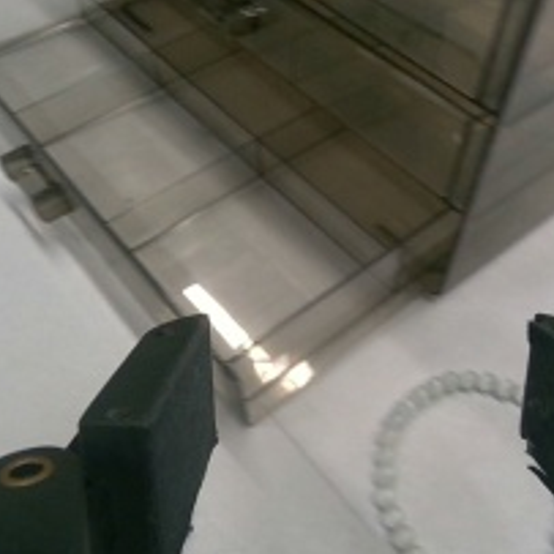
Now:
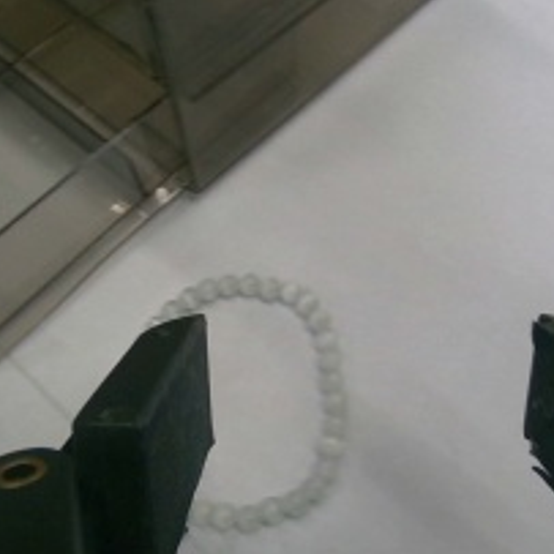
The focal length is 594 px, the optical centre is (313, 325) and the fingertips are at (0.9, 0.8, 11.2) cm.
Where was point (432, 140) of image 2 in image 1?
out of view
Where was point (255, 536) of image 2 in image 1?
out of view
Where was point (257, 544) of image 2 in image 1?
out of view
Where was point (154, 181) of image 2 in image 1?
[399, 281]
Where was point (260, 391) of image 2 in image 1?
[497, 480]
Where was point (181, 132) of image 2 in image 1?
[453, 246]
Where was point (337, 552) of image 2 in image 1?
out of view
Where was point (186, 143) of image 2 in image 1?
[451, 255]
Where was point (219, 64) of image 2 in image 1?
[501, 194]
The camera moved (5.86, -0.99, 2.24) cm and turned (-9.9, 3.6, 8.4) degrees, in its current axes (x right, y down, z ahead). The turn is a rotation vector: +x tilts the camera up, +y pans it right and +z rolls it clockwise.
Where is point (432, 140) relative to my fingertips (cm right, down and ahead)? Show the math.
In image 1: out of view, so can't triangulate
Estimated depth ≈ 18.6 cm
Right of the camera = (x - centre x) × depth / focal length = (432 - 313) × 18.6 / 594 = 3.7 cm
Down from the camera = (y - centre y) × depth / focal length = (140 - 325) × 18.6 / 594 = -5.8 cm
From the fingertips = (right, down, depth) - fingertips = (3.7, -5.8, 18.6) - (0.9, 0.8, 11.2) = (2.8, -6.6, 7.4) cm
Would closing now pinch that exact spot? no
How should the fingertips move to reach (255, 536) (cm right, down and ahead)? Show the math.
In image 1: out of view, so can't triangulate
Estimated depth ≈ 13.9 cm
Right of the camera = (x - centre x) × depth / focal length = (255 - 313) × 13.9 / 594 = -1.4 cm
Down from the camera = (y - centre y) × depth / focal length = (536 - 325) × 13.9 / 594 = 4.9 cm
From the fingertips = (right, down, depth) - fingertips = (-1.4, 4.9, 13.9) - (0.9, 0.8, 11.2) = (-2.3, 4.1, 2.7) cm
Would closing now pinch that exact spot? no
